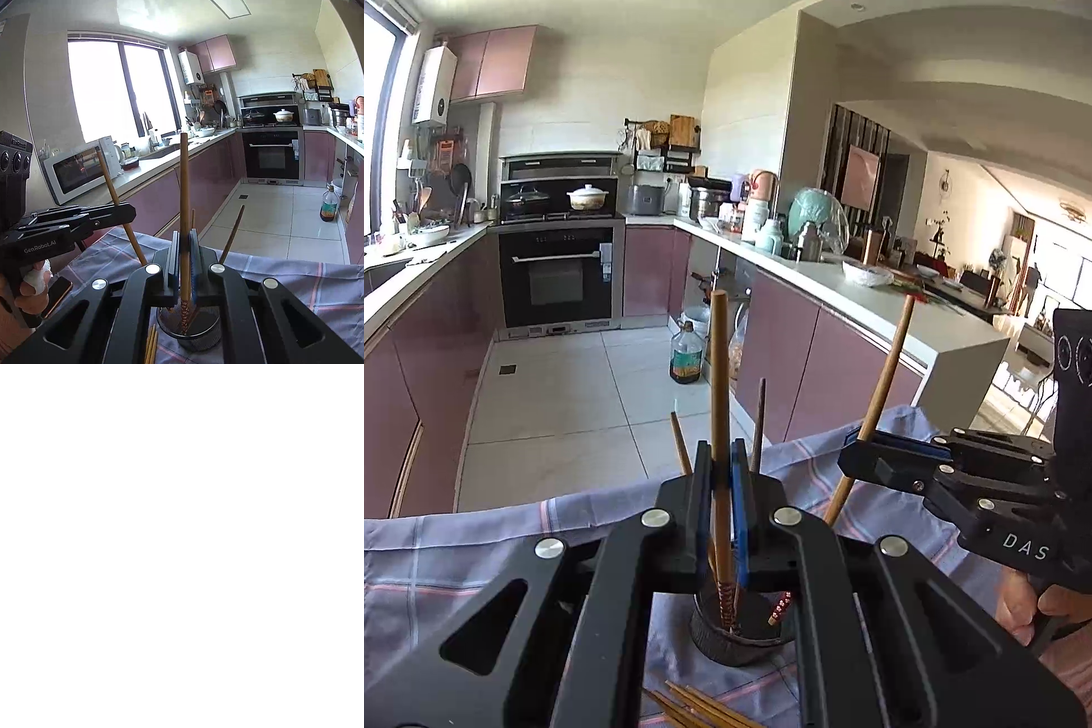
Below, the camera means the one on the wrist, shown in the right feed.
Give me the depth of the oven at pixel [562, 280].
Answer:
about 2.1 meters
Find the distance between the oven at pixel [562, 280] and the point at [683, 583].
Answer:
about 2.3 meters
Determine whether the oil bottle at pixel [686, 358] is located at a distance greater than 1 meter from the camera.
Answer:
yes
